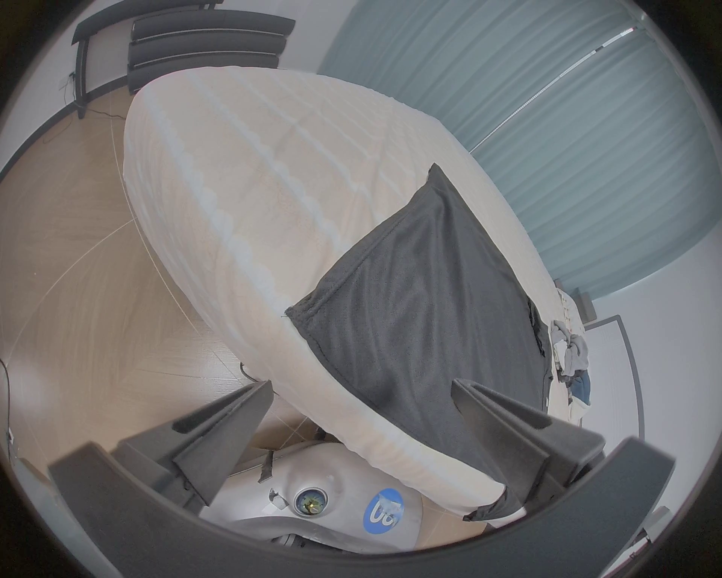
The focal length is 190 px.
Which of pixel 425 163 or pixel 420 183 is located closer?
pixel 420 183

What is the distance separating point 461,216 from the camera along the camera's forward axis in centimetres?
33.9

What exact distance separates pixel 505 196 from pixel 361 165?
156.8 centimetres

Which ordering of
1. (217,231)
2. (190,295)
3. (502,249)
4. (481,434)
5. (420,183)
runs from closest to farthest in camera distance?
(481,434) → (217,231) → (190,295) → (420,183) → (502,249)

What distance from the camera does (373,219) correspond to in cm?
20.7

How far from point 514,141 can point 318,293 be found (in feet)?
5.616

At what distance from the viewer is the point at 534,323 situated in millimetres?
397

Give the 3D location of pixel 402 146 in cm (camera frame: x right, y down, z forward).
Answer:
(8.9, -29.9, 35.0)

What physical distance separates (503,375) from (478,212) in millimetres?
399

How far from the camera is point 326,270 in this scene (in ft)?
0.513

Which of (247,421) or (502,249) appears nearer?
(247,421)

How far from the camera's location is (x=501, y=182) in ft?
3.780

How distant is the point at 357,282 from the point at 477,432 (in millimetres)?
128

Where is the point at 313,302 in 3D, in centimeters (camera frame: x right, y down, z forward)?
(-3.3, 1.0, 13.7)

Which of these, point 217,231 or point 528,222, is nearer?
point 217,231

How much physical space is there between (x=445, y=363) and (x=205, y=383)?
523 millimetres

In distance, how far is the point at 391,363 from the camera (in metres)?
0.151

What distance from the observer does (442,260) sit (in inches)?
9.43

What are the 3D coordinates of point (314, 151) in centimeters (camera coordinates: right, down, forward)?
(-5.5, -16.6, 20.2)

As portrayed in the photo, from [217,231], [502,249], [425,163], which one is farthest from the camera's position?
[502,249]

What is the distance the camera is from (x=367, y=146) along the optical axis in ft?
0.889

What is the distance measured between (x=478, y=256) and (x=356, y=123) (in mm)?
335

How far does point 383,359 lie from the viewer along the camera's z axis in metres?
0.149
